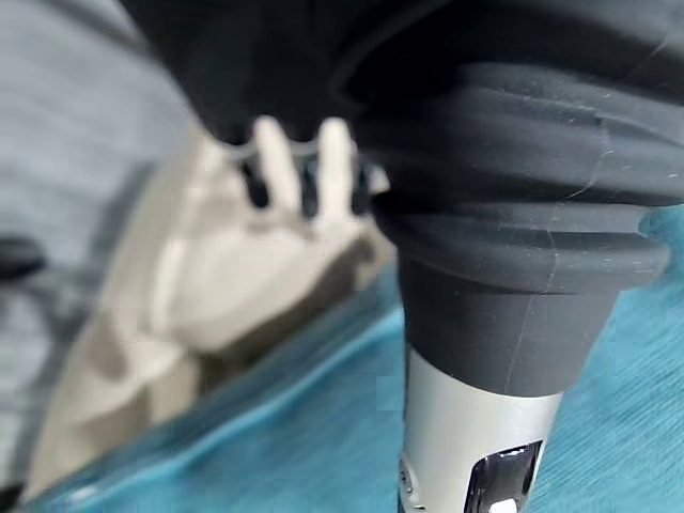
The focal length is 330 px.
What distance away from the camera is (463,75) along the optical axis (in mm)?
52

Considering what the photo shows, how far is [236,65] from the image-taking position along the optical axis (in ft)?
0.24

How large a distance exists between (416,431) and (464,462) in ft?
0.04

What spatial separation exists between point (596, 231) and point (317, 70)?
63 millimetres

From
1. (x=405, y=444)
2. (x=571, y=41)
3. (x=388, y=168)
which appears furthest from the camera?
(x=405, y=444)

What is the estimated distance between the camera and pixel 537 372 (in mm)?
71

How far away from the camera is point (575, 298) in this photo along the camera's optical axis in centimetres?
6.3

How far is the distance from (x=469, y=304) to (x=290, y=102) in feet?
0.21

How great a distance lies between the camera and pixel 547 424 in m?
0.08

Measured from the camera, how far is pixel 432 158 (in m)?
0.06

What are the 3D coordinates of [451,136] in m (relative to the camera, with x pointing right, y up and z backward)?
(0.017, 0.023, -0.054)

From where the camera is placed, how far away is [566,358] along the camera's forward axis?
0.07m

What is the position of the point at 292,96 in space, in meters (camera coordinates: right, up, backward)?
(-0.014, 0.043, -0.081)

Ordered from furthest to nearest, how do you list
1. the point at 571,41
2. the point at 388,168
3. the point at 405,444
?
the point at 405,444, the point at 388,168, the point at 571,41

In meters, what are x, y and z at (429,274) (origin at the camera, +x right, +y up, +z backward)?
(0.017, 0.000, -0.069)

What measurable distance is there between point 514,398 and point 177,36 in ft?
0.34

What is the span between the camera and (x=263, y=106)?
0.278 ft

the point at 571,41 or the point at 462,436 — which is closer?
the point at 571,41

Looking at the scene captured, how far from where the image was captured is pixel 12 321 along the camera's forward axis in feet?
1.71

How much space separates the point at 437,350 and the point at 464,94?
2.03 inches

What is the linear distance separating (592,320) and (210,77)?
9.8cm

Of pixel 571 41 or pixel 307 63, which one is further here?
pixel 307 63

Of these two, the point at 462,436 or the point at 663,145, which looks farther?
the point at 462,436
